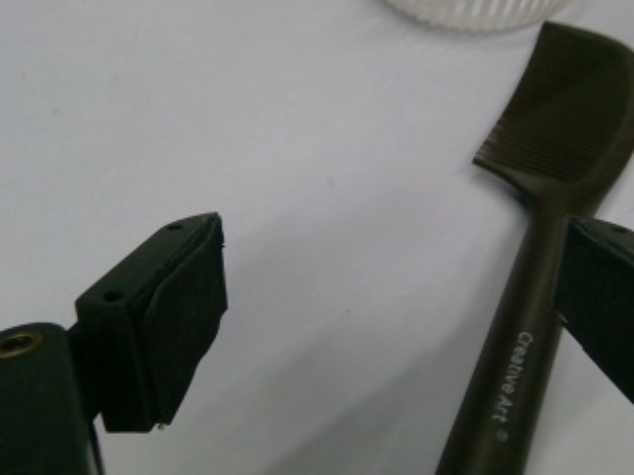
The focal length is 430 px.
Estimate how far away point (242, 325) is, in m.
0.131
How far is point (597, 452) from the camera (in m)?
0.118
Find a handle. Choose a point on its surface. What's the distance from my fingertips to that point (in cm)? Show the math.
Where the fingertips would meet: pixel (401, 245), depth ≈ 11.2 cm
Handle: pixel (490, 440), depth ≈ 10.3 cm
Ahead = object depth − fingertip depth = 10.3 − 11.2 = -0.9 cm
Right of the fingertips ≈ 2.1 cm
Down from the fingertips ≈ 4.7 cm
Total distance = √(ahead² + right² + down²) = √((-0.9)² + 2.1² + 4.7²) = 5.2 cm
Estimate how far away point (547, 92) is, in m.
0.180
